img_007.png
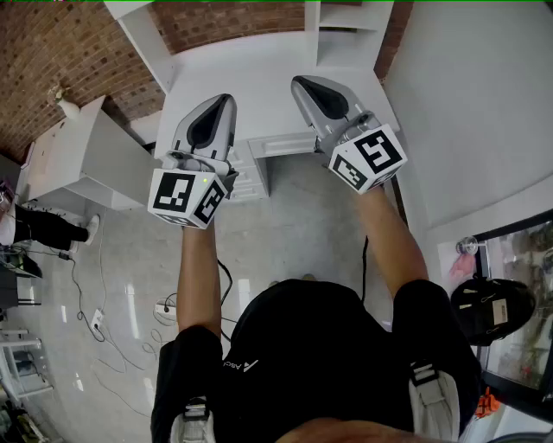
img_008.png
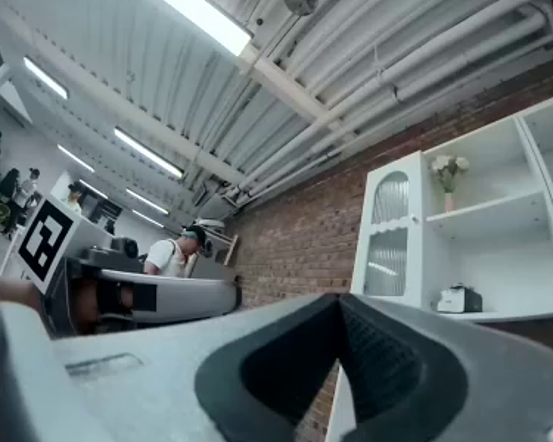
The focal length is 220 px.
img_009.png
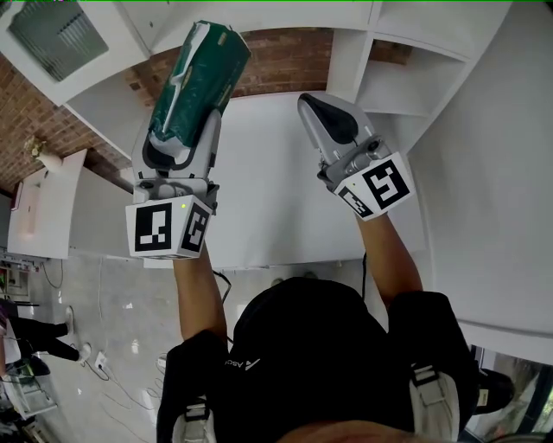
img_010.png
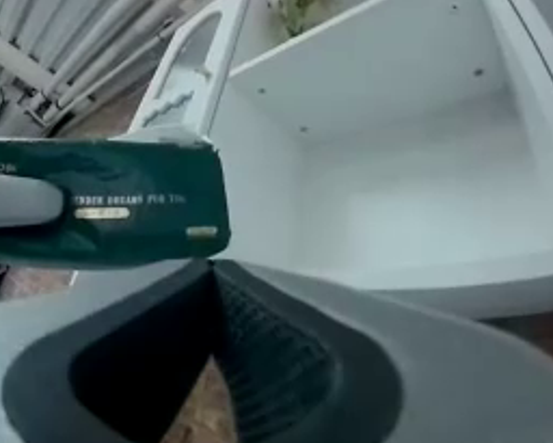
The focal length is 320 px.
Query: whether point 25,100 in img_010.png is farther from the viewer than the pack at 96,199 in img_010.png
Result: yes
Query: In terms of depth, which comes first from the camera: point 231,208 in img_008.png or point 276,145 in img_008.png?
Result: point 276,145 in img_008.png
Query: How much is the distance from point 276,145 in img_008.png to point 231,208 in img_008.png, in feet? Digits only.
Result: 6
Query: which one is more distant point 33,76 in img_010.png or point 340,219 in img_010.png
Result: point 33,76 in img_010.png
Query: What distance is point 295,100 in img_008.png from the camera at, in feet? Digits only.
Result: 6
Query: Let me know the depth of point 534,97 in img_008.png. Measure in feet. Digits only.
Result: 2
